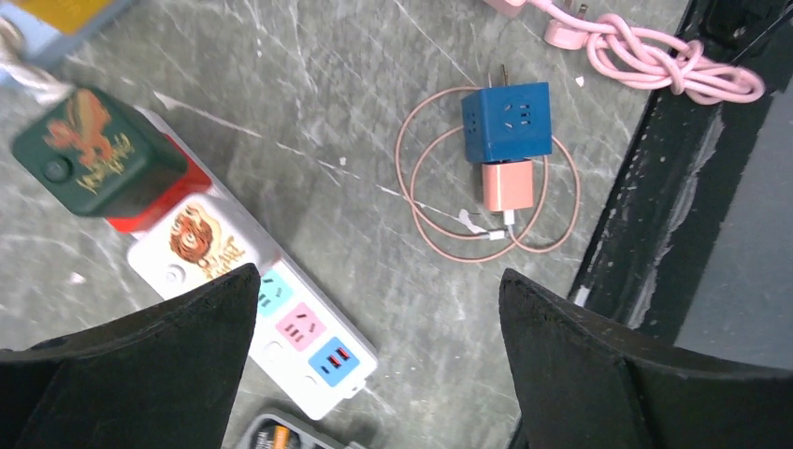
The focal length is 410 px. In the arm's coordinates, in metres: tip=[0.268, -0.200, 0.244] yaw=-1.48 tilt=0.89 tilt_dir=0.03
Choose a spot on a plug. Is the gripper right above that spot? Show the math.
Plug: pixel (569, 37)
Spot straight below the gripper: (371, 245)
Error right in the image: about 0.174 m
Error up in the image: about 0.189 m
Image right, in the arm's axes = (cos(yaw), sin(yaw)) = (cos(-1.48), sin(-1.48)) = (0.091, -0.996)
Image up, in the arm's axes = (-sin(yaw), cos(yaw)) = (0.996, 0.091)
Move = error right * image right + error up * image up = 0.174 * (0.091, -0.996) + 0.189 * (0.996, 0.091) = (0.204, -0.156) m
Target = tip + move = (0.268, -0.200) + (0.204, -0.156) = (0.472, -0.356) m
Distance to move = sqrt(0.204^2 + (-0.156)^2) = 0.257 m
Lined up (within 0.02 m)? 0.257 >= 0.02, so no
